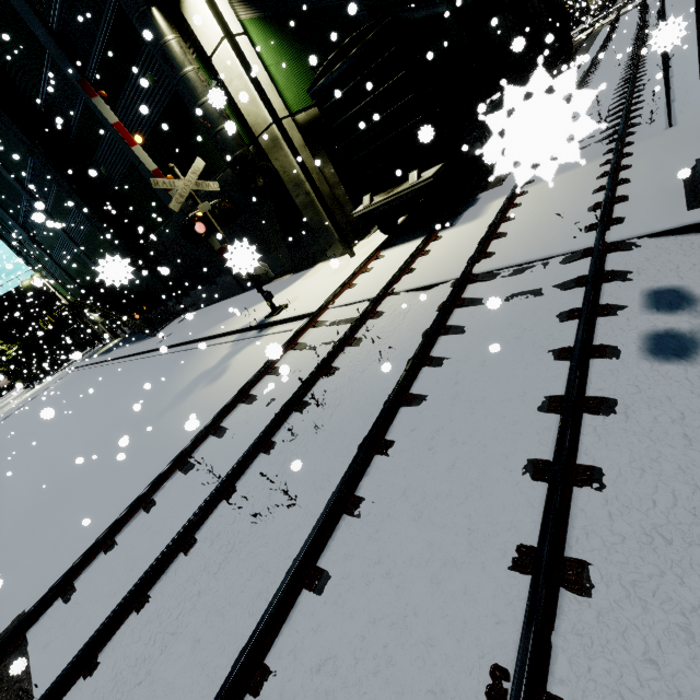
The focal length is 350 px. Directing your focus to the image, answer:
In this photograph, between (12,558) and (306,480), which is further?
(12,558)

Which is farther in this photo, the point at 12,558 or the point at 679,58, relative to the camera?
the point at 679,58

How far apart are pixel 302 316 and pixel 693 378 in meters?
8.69

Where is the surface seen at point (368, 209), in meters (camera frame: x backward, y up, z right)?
(-10.61, 4.26, 0.55)

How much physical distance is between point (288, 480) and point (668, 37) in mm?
5596

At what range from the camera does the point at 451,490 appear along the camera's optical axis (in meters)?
3.43

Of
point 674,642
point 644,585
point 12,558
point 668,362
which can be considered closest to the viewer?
point 674,642

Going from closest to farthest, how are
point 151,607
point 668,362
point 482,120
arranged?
point 668,362
point 151,607
point 482,120

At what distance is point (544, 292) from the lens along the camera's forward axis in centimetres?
516

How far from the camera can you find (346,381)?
6.20m

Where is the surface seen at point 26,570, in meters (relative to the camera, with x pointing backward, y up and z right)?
(-7.09, -4.46, -6.55)

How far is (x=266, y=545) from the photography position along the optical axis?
4.09 meters

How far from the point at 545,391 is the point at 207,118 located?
41.6 ft

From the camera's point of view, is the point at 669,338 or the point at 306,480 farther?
the point at 306,480

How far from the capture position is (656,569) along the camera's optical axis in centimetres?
226

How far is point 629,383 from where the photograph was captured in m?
3.34

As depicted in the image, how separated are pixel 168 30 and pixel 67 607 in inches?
559

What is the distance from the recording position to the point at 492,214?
8.70 metres

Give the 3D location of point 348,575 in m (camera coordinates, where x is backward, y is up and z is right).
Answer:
(-3.27, -2.11, -0.02)

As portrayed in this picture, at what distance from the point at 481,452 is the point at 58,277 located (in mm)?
45019

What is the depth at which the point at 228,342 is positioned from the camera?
13367 mm

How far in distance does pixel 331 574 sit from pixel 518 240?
6532mm

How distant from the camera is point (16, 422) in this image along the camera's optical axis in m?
28.2
